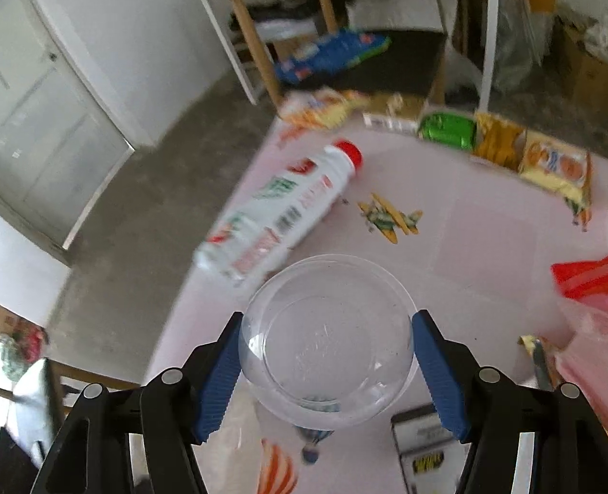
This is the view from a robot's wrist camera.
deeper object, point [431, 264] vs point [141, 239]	Point [141, 239]
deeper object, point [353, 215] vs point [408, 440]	Point [353, 215]
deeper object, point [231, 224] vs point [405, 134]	Point [405, 134]
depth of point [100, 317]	1.12 m
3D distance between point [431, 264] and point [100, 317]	1.43 m
